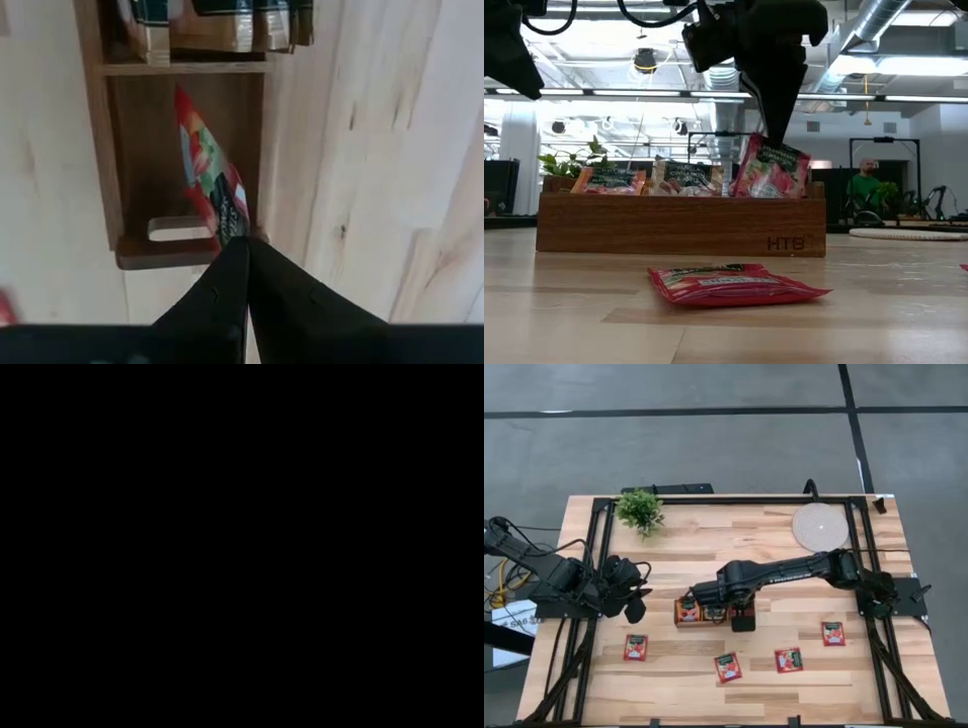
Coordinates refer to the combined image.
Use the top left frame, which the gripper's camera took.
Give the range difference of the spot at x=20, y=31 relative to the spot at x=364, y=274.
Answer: -10.4 cm
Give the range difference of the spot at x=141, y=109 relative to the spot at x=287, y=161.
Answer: -3.5 cm
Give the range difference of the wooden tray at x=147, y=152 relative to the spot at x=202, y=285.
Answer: 11.9 cm
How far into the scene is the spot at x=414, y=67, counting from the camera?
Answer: 21.0 cm
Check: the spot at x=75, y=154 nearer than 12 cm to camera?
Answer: no
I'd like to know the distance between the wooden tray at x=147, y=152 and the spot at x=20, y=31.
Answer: 8.3 cm
